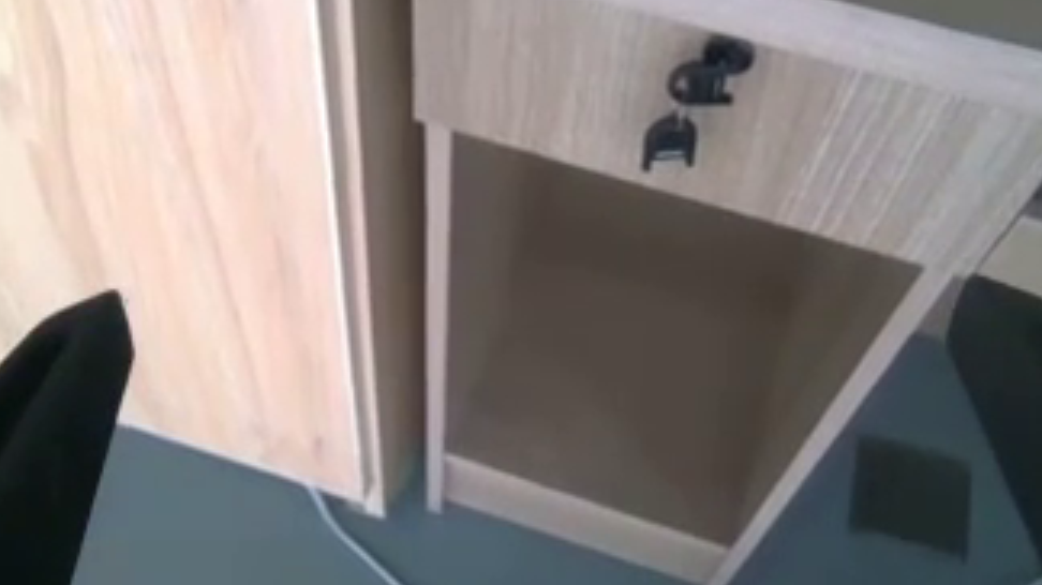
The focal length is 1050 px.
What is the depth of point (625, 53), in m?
0.47
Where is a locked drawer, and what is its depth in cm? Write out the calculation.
Position in the image: (805, 143)
Opposite edges: (416, 40), (1022, 202)
Span in pixels = sqrt((1022 - 416)^2 + (202 - 40)^2) = 627 px
Real span: about 29.1 cm
Distance = focal length * real span / span in pixels = 1050 * 29.1 / 627 = 48.7 cm
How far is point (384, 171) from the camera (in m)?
0.60
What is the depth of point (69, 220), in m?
0.69
